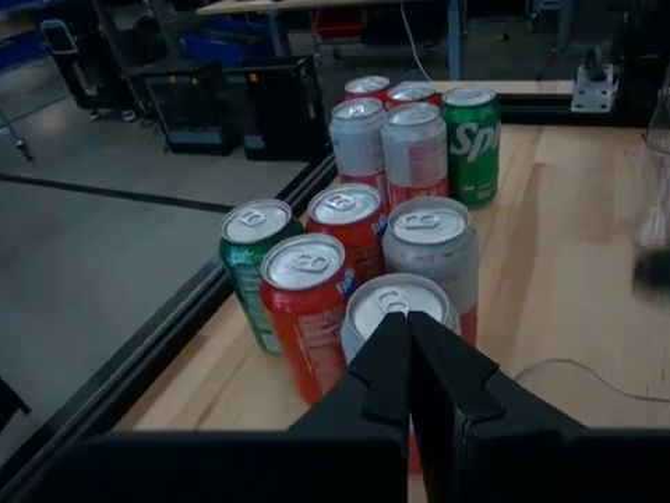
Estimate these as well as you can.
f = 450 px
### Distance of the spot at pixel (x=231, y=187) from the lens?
Approximately 257.4 centimeters

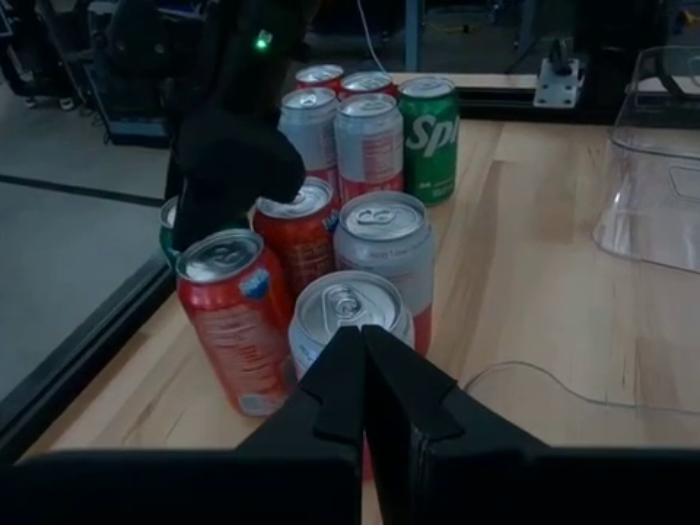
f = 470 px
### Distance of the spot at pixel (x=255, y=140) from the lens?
Approximately 22.7 centimeters

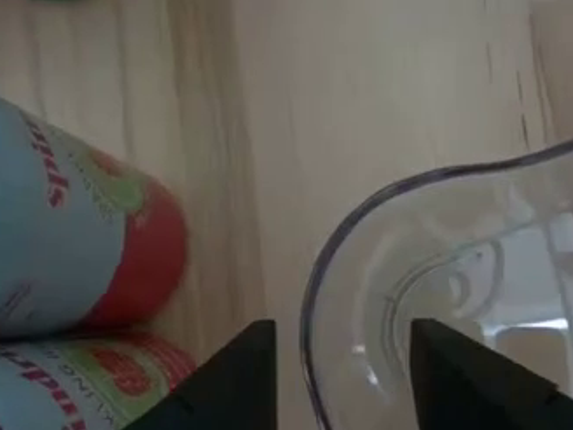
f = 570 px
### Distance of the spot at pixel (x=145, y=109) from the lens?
Approximately 23.8 centimeters

